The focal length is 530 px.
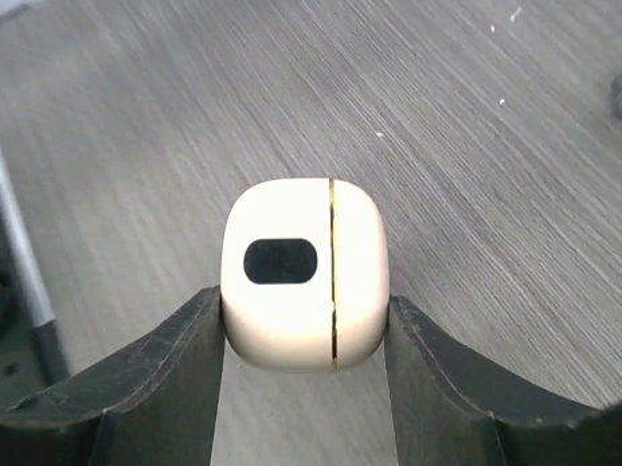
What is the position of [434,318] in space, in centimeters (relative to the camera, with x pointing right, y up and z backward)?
(6.1, -4.3, -25.9)

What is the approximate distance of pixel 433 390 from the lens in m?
0.09

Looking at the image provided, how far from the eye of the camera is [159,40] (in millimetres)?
377

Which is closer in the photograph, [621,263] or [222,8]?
[621,263]

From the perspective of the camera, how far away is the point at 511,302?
0.26 meters

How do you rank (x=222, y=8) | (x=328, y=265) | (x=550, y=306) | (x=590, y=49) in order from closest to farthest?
(x=328, y=265) → (x=550, y=306) → (x=590, y=49) → (x=222, y=8)

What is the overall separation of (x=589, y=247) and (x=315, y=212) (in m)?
0.18

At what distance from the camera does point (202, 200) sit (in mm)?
314

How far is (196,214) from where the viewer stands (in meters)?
0.31

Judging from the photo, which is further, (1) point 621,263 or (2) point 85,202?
(2) point 85,202

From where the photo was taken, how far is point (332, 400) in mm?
252

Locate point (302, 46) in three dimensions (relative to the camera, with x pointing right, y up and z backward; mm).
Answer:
(-5, 123, -349)

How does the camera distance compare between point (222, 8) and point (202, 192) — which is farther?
point (222, 8)

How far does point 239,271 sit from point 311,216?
23 millimetres

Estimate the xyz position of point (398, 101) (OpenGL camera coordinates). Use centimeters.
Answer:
(5.2, 7.9, -31.7)

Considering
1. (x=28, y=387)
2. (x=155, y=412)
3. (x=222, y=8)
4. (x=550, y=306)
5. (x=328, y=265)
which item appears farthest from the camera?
(x=222, y=8)

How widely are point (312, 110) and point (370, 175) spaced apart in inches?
2.36

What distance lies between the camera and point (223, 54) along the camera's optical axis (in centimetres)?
36.0

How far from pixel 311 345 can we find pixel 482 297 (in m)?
0.15

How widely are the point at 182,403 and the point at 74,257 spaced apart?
250 mm

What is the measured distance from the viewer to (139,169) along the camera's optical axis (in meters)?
0.33

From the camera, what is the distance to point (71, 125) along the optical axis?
36.0 cm

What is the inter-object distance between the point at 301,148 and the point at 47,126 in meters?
0.18
